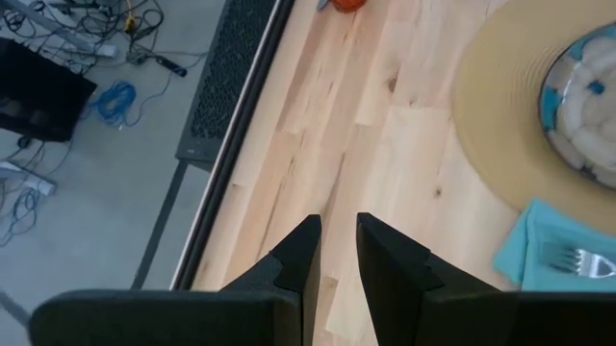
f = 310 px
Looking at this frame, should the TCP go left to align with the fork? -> No
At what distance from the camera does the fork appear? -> 319 mm
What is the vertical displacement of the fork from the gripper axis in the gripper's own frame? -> 135 mm down
